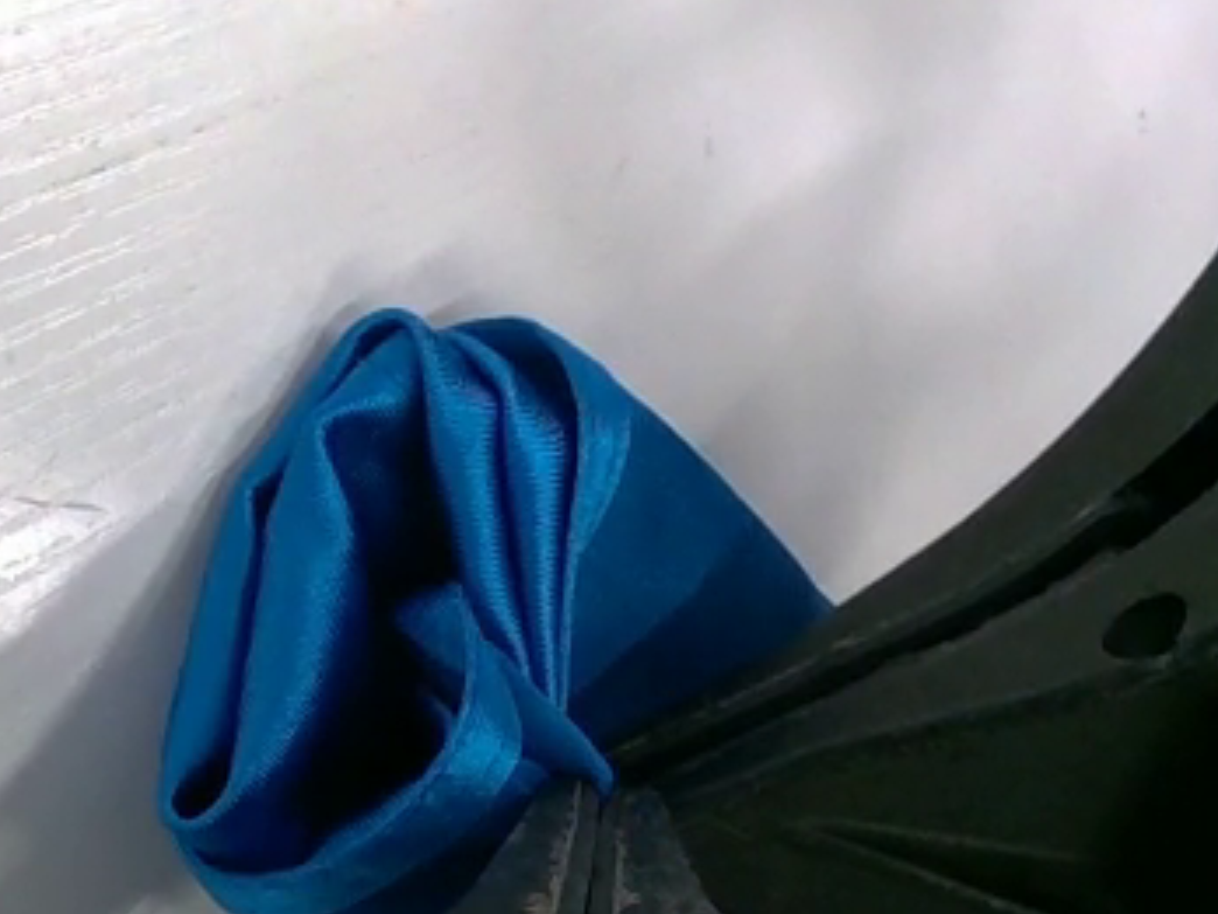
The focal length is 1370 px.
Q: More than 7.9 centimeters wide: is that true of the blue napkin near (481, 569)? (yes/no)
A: no
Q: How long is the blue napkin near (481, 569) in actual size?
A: roughly 7.2 centimeters
